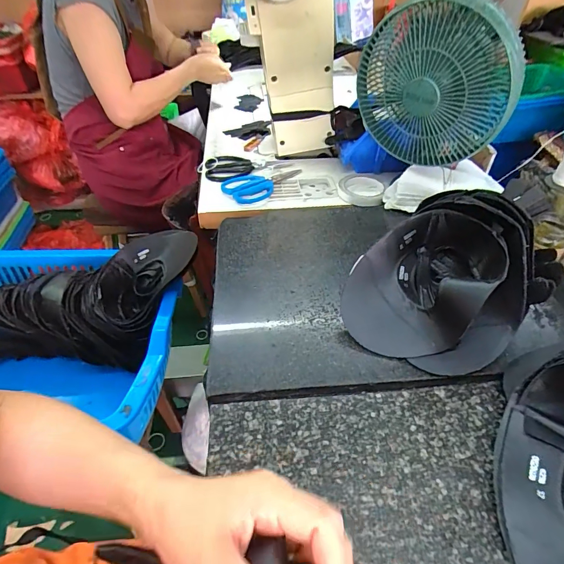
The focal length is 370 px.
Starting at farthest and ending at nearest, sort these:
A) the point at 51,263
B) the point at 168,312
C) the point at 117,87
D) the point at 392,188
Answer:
the point at 117,87
the point at 51,263
the point at 392,188
the point at 168,312

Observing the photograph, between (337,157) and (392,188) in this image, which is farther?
(337,157)

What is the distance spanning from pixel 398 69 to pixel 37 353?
0.848 m

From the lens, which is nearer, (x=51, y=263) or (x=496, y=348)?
(x=496, y=348)

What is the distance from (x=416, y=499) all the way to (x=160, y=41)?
1476mm

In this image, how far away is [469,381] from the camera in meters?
0.408

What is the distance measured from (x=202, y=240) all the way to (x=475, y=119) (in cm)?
51.4

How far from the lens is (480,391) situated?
1.303 feet

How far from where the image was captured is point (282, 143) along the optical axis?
0.818 metres

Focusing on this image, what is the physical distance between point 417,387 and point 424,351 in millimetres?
43

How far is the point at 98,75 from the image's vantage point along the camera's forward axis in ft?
3.046

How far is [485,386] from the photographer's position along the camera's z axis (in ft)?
1.321

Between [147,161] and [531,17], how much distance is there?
2.099m

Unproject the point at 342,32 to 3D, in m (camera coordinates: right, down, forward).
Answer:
(0.252, -1.040, 1.543)

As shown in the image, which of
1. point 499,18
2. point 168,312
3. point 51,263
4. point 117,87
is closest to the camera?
point 499,18

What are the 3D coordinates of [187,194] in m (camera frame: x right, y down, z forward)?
(-0.221, -0.203, 0.863)

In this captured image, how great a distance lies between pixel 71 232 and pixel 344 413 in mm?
1913

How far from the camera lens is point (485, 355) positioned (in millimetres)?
407

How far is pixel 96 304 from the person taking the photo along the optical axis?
68.9cm

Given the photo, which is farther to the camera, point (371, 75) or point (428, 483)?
point (371, 75)

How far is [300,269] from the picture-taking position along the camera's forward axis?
553mm

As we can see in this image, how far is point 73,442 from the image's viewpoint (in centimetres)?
27.9

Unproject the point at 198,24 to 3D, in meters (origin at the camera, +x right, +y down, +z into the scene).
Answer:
(-0.477, -1.474, 2.126)
